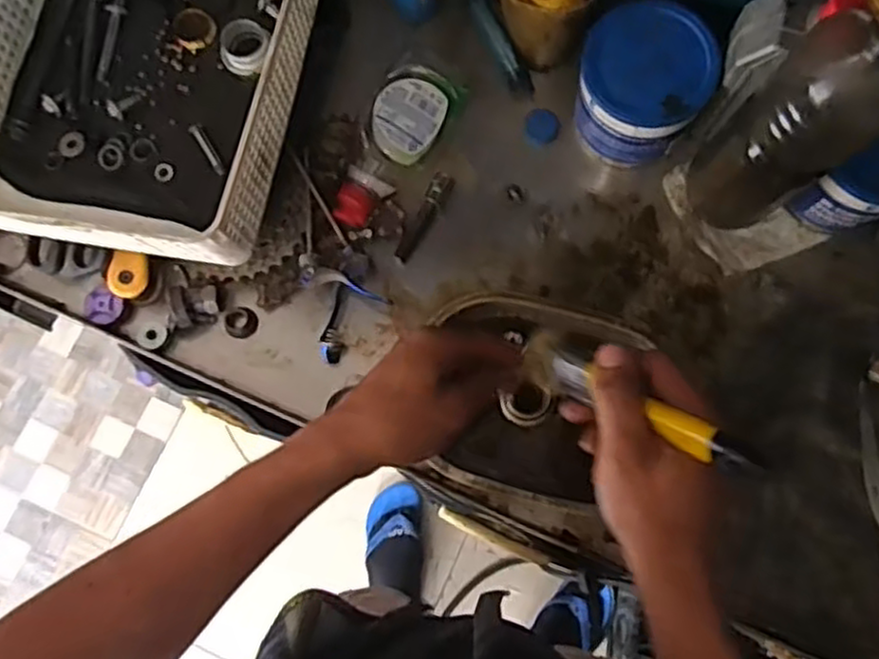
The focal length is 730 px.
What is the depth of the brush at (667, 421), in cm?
41.1
